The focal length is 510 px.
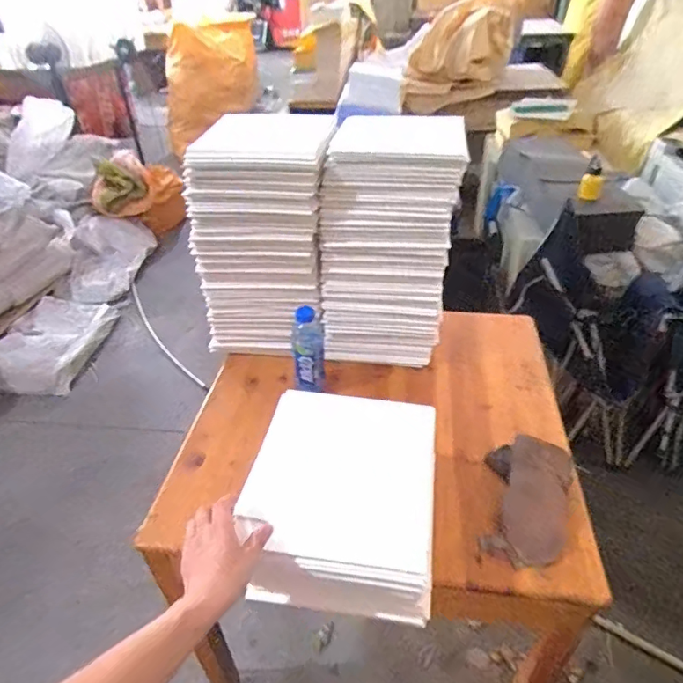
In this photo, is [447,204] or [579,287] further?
[579,287]

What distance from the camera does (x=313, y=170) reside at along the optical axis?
0.991 meters

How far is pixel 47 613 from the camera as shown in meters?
1.587

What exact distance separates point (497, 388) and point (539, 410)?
0.102m

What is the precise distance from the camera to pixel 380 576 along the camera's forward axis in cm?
64.3

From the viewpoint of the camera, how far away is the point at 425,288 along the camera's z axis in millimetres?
1130

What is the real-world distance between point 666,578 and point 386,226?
152.1 centimetres

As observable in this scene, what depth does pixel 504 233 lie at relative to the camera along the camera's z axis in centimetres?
205.5

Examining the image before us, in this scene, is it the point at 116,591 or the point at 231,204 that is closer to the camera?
the point at 231,204

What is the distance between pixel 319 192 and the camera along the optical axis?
101.7 centimetres

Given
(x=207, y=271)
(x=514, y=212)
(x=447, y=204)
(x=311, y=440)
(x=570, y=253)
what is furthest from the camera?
(x=514, y=212)

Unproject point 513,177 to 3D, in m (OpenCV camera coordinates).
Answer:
(0.701, -0.669, 2.075)

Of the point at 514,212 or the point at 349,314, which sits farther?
the point at 514,212

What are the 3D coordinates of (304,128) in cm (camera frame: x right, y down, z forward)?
(-9.5, -54.1, 129.0)

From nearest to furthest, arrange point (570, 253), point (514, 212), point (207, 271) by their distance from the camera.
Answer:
1. point (207, 271)
2. point (570, 253)
3. point (514, 212)

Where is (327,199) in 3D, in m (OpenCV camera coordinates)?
(-0.028, -0.287, 1.030)

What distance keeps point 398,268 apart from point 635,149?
1.744m

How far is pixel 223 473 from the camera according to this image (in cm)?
100.4

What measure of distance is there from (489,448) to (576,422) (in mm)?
888

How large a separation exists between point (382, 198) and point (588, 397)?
3.635ft

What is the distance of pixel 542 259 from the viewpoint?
1500mm

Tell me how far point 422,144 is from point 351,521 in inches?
30.20

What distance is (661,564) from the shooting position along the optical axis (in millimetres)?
1676
